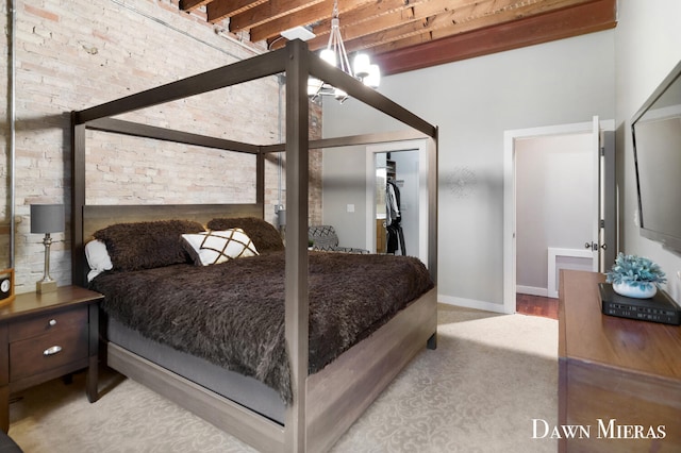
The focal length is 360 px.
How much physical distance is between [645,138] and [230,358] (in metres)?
2.12

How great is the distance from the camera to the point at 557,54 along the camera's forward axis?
3.59 m

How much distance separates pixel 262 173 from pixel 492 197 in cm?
262

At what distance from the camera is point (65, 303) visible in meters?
1.98

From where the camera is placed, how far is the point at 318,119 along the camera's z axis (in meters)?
5.12

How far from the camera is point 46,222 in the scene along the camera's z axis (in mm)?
2111

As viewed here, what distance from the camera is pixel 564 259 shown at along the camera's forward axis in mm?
4637

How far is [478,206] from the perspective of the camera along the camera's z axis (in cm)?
405

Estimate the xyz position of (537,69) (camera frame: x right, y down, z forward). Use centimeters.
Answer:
(204, -162, 369)

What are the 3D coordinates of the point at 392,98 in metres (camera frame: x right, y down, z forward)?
(0.66, -1.64, 4.56)

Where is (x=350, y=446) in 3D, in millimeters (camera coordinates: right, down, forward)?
(50, 1077, 1750)

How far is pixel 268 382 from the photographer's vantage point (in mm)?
1470

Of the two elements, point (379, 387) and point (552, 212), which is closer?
point (379, 387)

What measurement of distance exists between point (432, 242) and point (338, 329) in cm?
153

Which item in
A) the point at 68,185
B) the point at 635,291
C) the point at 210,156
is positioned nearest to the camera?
the point at 635,291

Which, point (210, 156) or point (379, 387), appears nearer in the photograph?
point (379, 387)

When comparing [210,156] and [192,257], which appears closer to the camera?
[192,257]

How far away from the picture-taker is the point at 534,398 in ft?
7.23

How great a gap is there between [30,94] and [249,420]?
254 centimetres

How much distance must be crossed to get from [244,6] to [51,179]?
86.7 inches

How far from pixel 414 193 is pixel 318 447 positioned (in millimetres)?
5336

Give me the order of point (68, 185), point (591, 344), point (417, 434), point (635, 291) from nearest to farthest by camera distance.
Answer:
point (591, 344)
point (635, 291)
point (417, 434)
point (68, 185)

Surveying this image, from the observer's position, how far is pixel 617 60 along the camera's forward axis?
316cm
